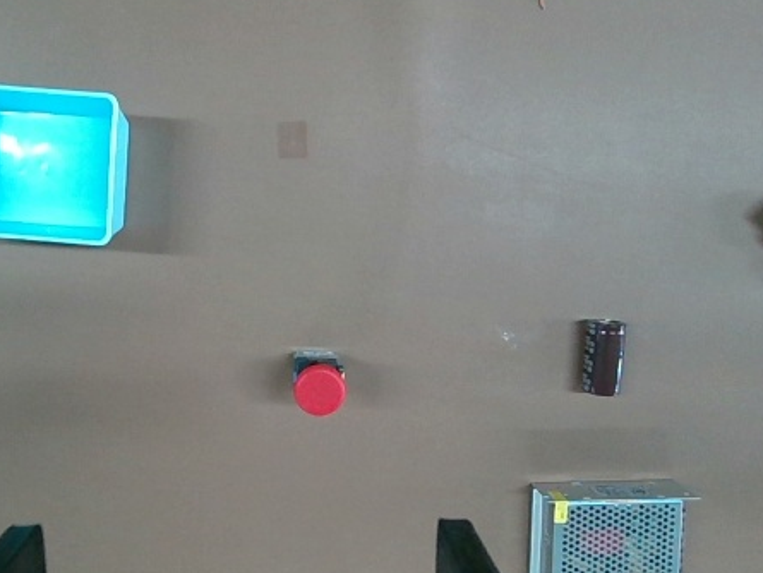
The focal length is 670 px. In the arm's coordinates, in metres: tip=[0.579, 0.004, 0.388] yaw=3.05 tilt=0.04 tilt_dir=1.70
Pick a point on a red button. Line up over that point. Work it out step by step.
Red button: pixel (319, 386)
Going straight down, the gripper lands at: (271, 303)
Gap right in the image ≈ 0.036 m
Gap up in the image ≈ -0.052 m
Image right, in the arm's axes = (cos(yaw), sin(yaw)) = (cos(3.05), sin(3.05)) = (-0.996, 0.091)
Image up, in the arm's axes = (-sin(yaw), cos(yaw)) = (-0.091, -0.996)
Move = gap right × image right + gap up × image up = 0.036 × (-0.996, 0.091) + (-0.052) × (-0.091, -0.996) = (-0.031, 0.055) m
Goal = tip + move = (0.579, 0.004) + (-0.031, 0.055) = (0.548, 0.059) m
Length of the move = √((-0.031)² + 0.055²) = 0.063 m
Lined up before moving (within 0.02 m)? 0.063 ≥ 0.02, so no
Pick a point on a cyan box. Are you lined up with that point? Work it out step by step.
Cyan box: pixel (119, 177)
Going straight down, the gripper lands at: (271, 303)
Gap right in the image ≈ -0.113 m
Gap up in the image ≈ 0.104 m
Image right, in the arm's axes = (cos(yaw), sin(yaw)) = (cos(3.05), sin(3.05)) = (-0.996, 0.091)
Image up, in the arm's axes = (-sin(yaw), cos(yaw)) = (-0.091, -0.996)
Move = gap right × image right + gap up × image up = -0.113 × (-0.996, 0.091) + 0.104 × (-0.091, -0.996) = (0.103, -0.114) m
Goal = tip + move = (0.579, 0.004) + (0.103, -0.114) = (0.682, -0.110) m
Length of the move = √(0.103² + (-0.114)²) = 0.154 m
Lined up (within 0.02 m)? 0.154 ≥ 0.02, so no
